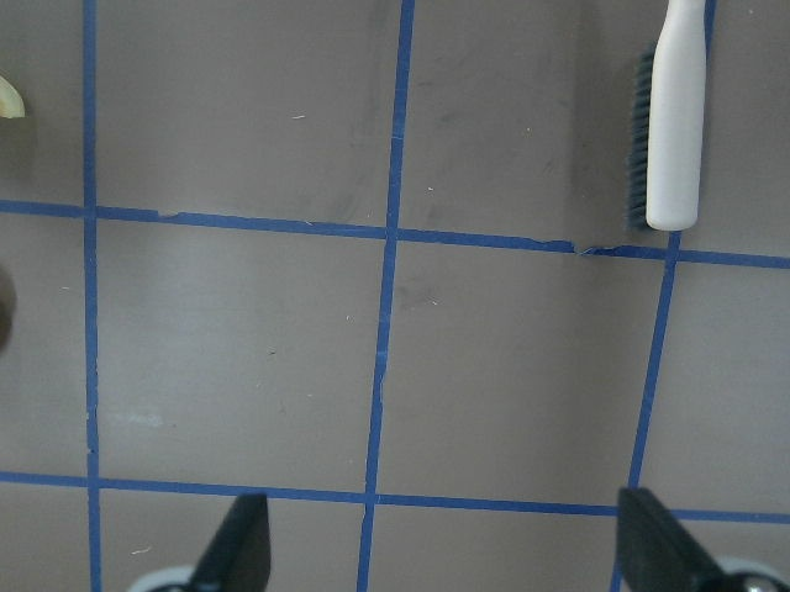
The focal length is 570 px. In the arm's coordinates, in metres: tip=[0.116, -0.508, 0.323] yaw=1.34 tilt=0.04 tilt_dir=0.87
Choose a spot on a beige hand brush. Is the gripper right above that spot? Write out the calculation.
Beige hand brush: pixel (675, 111)
Where the gripper would land: (400, 319)
Error right in the picture ≈ 0.198 m
Error up in the picture ≈ 0.155 m
Picture right, in the arm's axes = (cos(yaw), sin(yaw)) = (cos(1.34), sin(1.34)) = (0.229, 0.973)
Picture up, in the arm's axes = (-sin(yaw), cos(yaw)) = (-0.973, 0.229)
Move = error right × picture right + error up × picture up = 0.198 × (0.229, 0.973) + 0.155 × (-0.973, 0.229) = (-0.105, 0.228) m
New position = tip + move = (0.116, -0.508) + (-0.105, 0.228) = (0.011, -0.280) m
Distance to move = √((-0.105)² + 0.228²) = 0.251 m
Lined up (within 0.02 m)? 0.251 ≥ 0.02, so no
